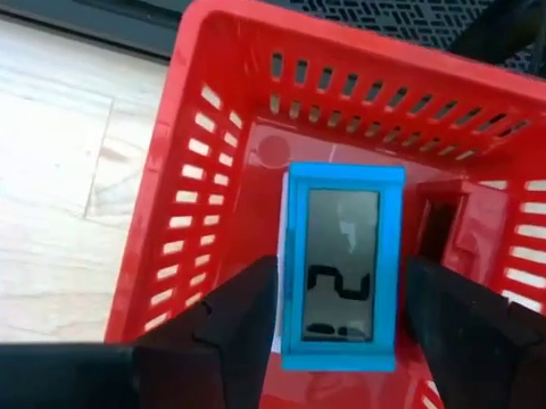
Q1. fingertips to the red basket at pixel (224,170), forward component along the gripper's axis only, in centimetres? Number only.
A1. 3.0

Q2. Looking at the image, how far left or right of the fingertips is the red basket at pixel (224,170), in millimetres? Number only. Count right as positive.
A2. -39

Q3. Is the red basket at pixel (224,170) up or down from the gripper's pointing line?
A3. up

